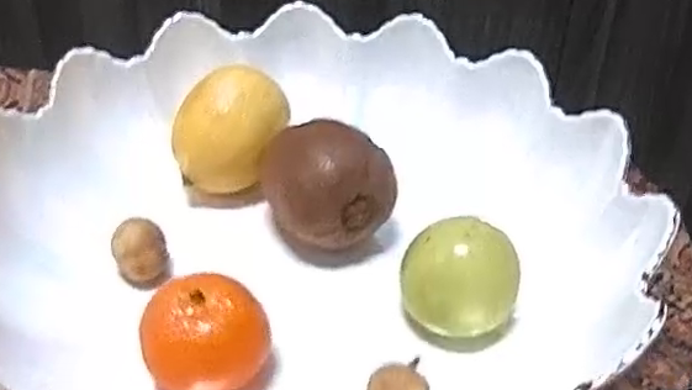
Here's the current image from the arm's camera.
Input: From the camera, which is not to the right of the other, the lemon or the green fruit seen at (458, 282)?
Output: The lemon.
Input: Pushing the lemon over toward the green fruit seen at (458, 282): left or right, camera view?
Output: Right.
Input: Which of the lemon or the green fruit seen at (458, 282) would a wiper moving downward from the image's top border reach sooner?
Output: The lemon.
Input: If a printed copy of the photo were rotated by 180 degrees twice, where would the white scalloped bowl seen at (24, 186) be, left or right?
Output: Left.
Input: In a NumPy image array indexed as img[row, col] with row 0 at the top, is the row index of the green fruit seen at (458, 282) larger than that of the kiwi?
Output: Yes.
